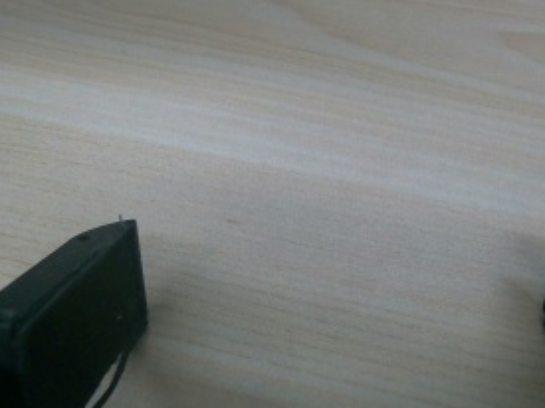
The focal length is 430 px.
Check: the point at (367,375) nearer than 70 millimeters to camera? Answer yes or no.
No.

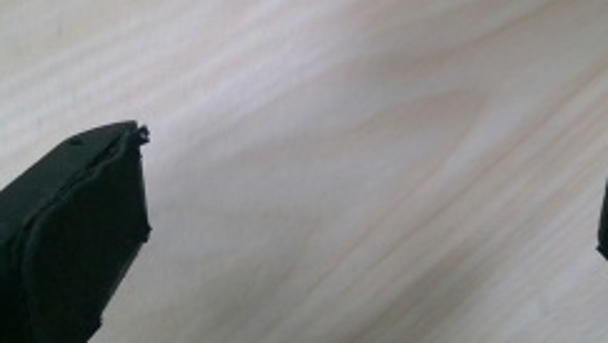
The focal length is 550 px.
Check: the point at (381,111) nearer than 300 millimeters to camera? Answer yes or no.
Yes.

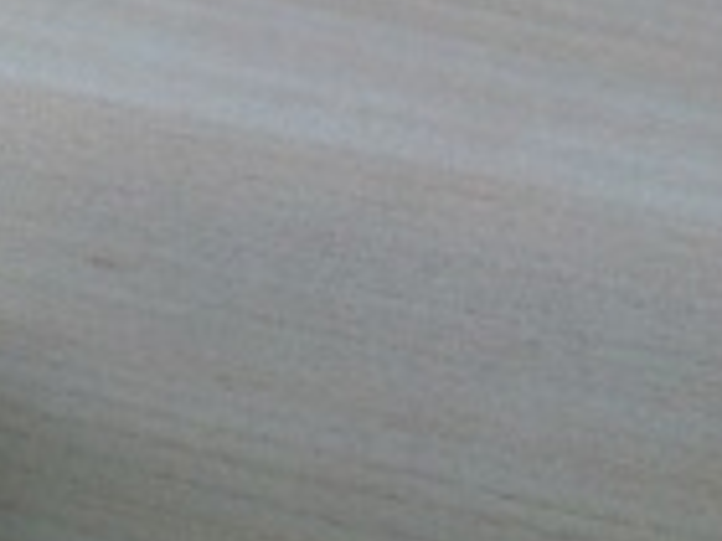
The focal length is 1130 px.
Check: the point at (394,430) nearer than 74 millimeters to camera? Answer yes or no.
No.

